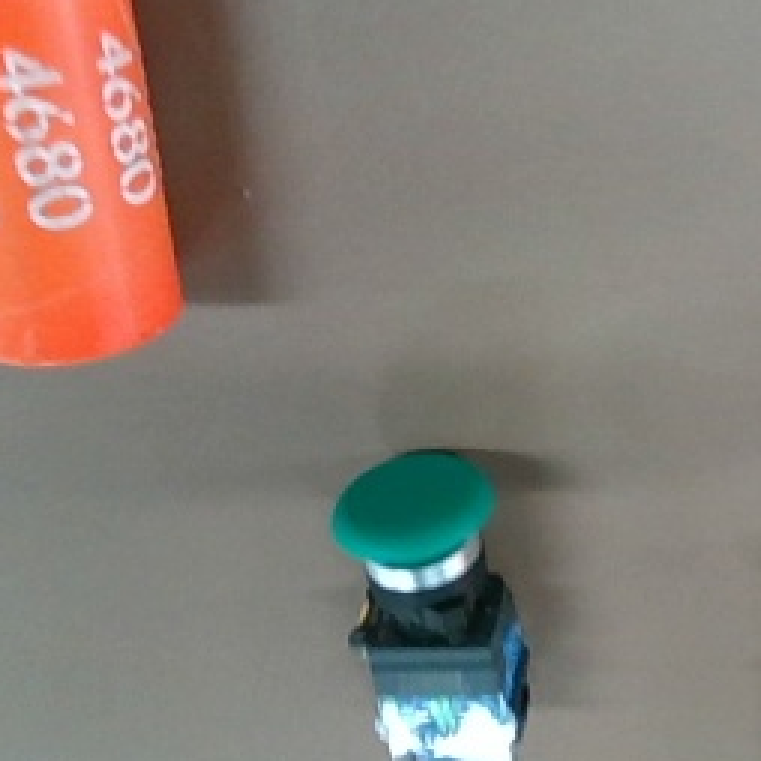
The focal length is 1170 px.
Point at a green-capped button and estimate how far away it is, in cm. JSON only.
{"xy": [414, 510], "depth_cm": 27.0}
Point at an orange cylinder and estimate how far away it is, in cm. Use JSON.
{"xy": [13, 40], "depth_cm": 21.5}
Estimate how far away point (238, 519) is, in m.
0.305
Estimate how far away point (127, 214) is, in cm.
23.9
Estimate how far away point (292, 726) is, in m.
0.334
